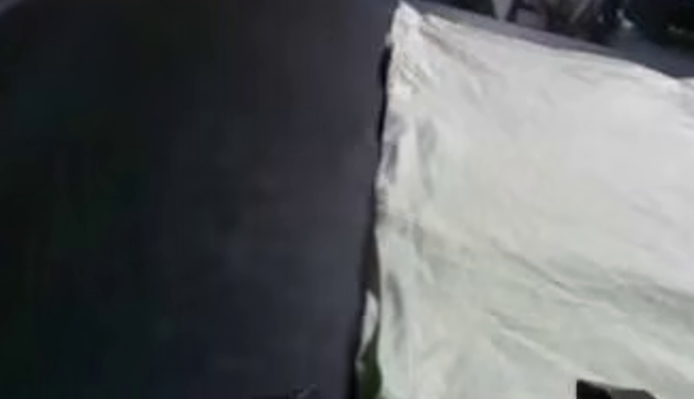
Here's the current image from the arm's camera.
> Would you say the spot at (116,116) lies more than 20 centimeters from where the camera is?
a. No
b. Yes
b. Yes
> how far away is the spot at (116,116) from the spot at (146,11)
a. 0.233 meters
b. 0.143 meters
b. 0.143 meters
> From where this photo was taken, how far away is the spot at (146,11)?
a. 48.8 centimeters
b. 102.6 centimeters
a. 48.8 centimeters
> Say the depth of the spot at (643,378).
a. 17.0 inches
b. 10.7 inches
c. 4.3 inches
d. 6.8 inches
b. 10.7 inches
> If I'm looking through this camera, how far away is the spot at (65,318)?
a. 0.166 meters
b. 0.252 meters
b. 0.252 meters
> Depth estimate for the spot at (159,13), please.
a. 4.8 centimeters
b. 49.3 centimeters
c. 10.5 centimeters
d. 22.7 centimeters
b. 49.3 centimeters
